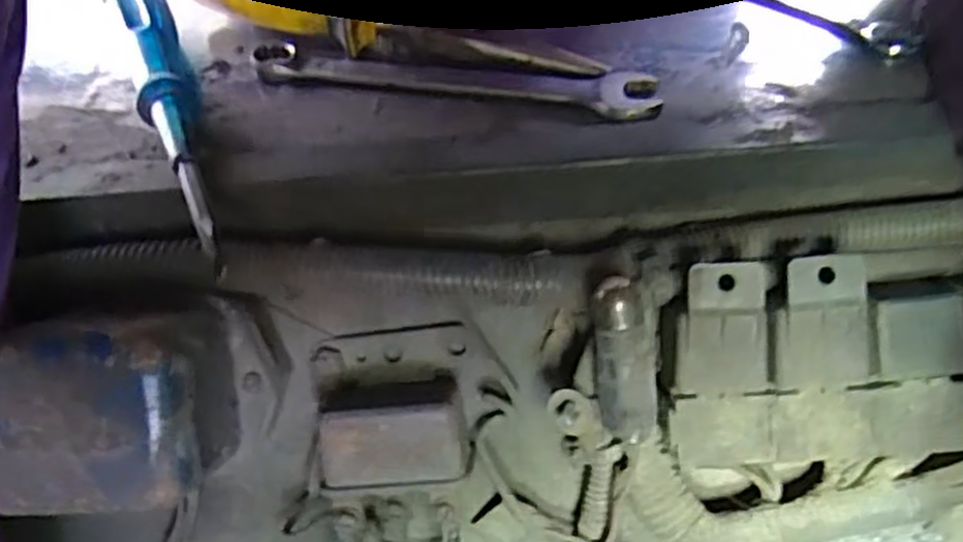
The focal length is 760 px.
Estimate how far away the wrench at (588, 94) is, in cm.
30.1
